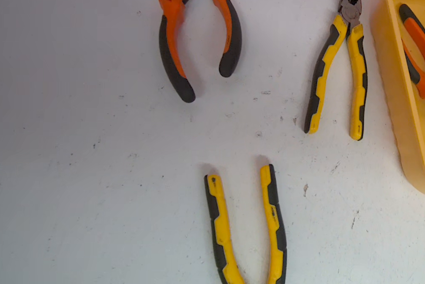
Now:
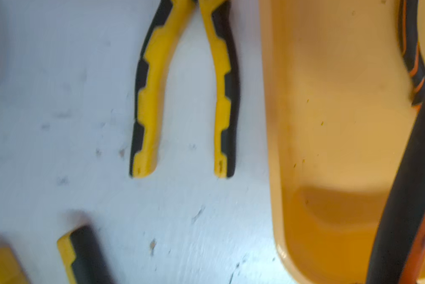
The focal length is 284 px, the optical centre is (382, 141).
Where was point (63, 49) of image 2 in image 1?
[272, 55]
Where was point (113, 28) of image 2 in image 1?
[299, 47]
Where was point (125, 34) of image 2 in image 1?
[304, 51]
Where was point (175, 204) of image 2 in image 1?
[322, 159]
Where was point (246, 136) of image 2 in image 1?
[365, 118]
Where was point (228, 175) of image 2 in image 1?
[360, 137]
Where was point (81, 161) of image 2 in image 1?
[271, 122]
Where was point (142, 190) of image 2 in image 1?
[303, 147]
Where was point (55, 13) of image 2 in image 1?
[271, 37]
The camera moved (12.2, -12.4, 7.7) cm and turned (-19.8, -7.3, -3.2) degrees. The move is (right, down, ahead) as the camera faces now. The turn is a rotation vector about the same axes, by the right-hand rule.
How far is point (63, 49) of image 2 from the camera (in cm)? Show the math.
In image 1: (272, 55)
Lens distortion: small, but non-square pixels can throw off triangulation
Estimated depth ~ 16.7 cm
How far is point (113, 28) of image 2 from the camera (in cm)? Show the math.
In image 1: (299, 47)
Lens distortion: small, but non-square pixels can throw off triangulation
Estimated depth ~ 17.3 cm
